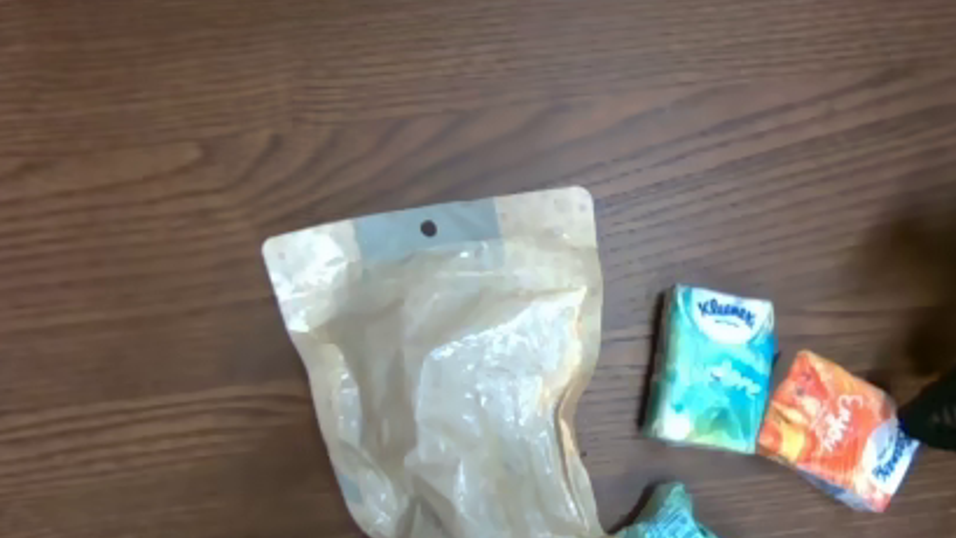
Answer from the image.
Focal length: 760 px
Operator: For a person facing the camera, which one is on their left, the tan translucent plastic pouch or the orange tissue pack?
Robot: The orange tissue pack.
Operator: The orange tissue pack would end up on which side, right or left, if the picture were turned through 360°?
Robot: Right.
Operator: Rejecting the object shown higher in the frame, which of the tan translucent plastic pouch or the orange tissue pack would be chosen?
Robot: The orange tissue pack.
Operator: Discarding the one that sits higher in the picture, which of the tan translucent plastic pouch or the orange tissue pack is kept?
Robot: The orange tissue pack.
